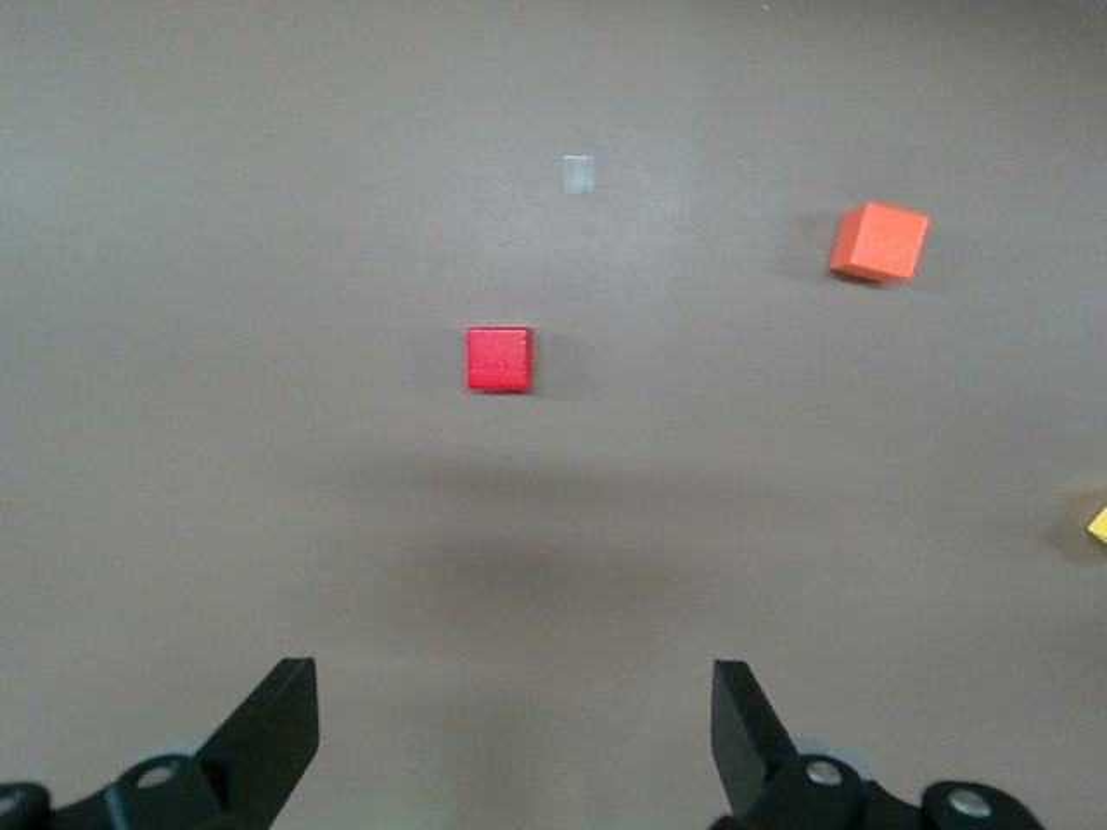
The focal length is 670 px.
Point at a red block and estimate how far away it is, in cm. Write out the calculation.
Location: (499, 358)
Endpoints: (498, 325), (498, 393)
Size in the image = 393 - 325 = 68 px
True size: about 5.4 cm
Distance from the camera = focal length * true size / size in the image = 670 * 5.4 / 68 = 53.2 cm
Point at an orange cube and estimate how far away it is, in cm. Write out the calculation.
Location: (881, 239)
Endpoints: (838, 233), (921, 253)
Size in the image = sqrt((921 - 838)^2 + (253 - 233)^2) = 85 px
True size: about 6.4 cm
Distance from the camera = focal length * true size / size in the image = 670 * 6.4 / 85 = 50.4 cm
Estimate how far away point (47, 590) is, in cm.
63.1
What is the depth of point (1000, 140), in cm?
54.4
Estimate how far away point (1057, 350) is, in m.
0.569
